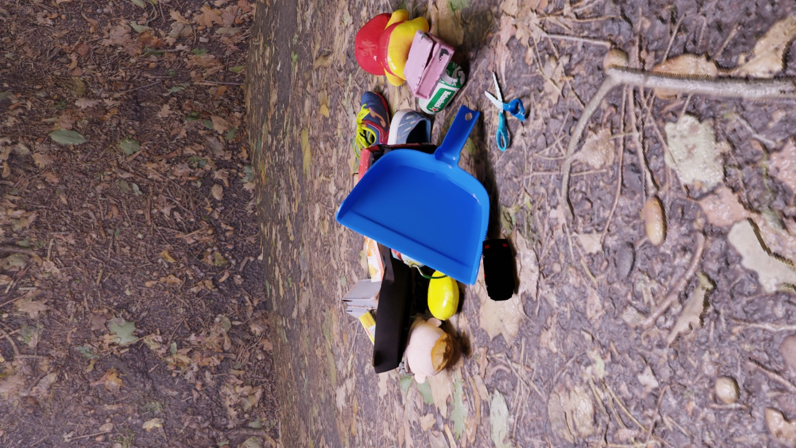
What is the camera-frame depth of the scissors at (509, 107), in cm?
84.5
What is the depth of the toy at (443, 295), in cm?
102.4
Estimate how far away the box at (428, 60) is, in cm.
96.1
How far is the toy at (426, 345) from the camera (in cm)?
103.8
